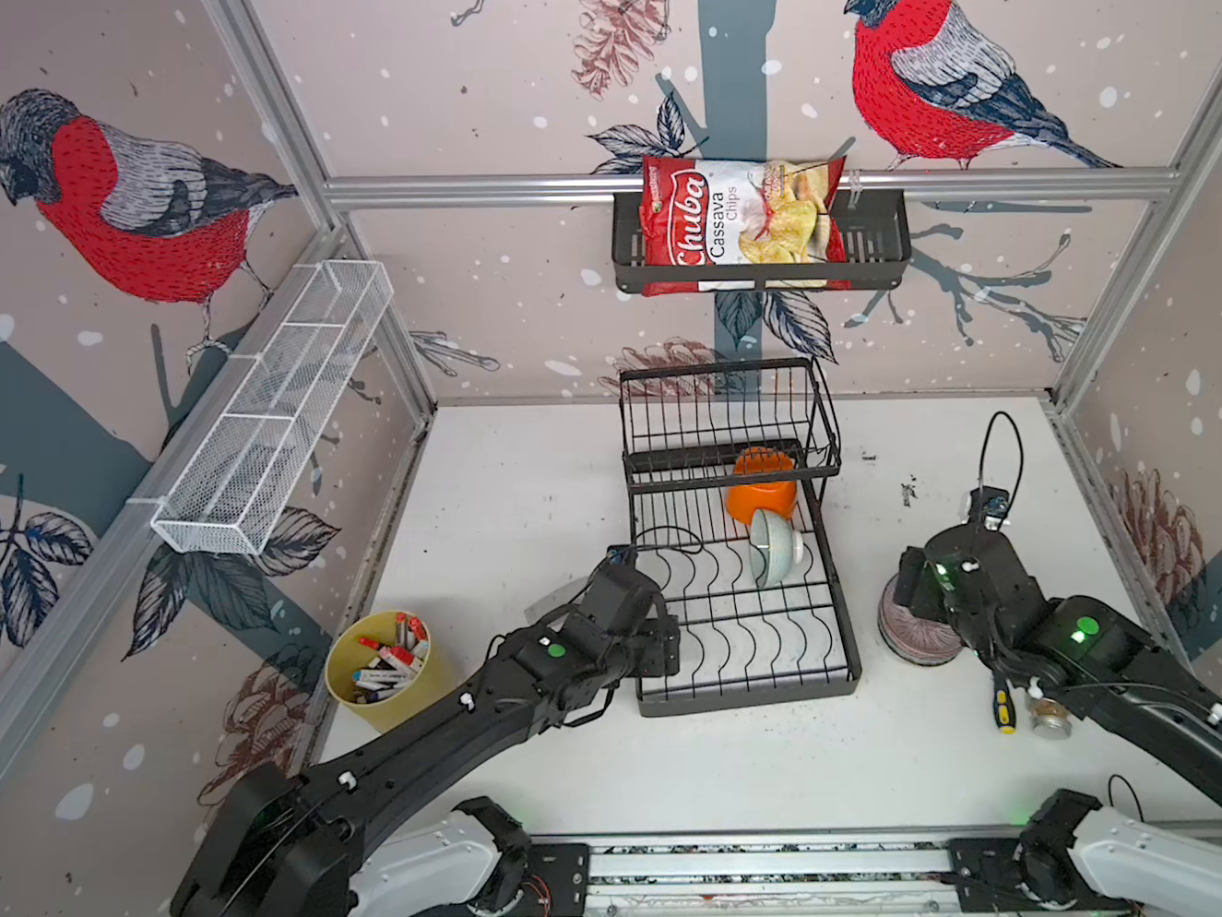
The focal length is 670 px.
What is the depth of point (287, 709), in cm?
88.4
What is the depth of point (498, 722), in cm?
52.6
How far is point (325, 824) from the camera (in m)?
0.42
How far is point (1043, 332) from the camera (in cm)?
117.5
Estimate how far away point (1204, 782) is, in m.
0.47
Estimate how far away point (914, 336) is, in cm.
118.6
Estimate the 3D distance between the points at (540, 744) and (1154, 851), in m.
0.66
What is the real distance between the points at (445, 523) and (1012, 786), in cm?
88.0
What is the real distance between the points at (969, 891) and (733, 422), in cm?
61.5
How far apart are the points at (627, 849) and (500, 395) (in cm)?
81.0
